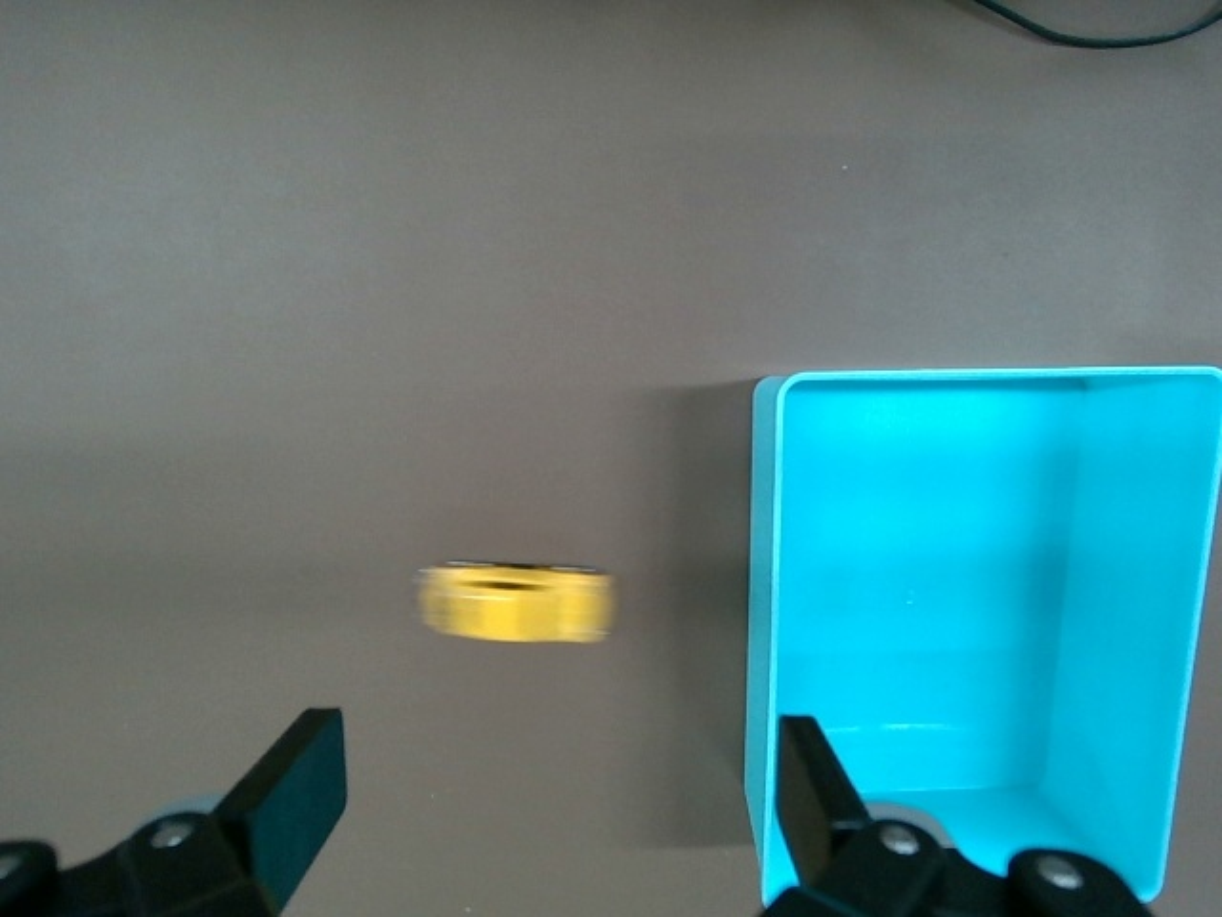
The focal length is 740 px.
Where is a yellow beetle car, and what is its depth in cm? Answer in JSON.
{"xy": [554, 593], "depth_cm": 46.4}
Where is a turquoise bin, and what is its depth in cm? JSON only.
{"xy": [982, 539], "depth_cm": 50.0}
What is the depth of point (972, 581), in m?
0.505
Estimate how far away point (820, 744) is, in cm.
13.3
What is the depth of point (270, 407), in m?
0.464
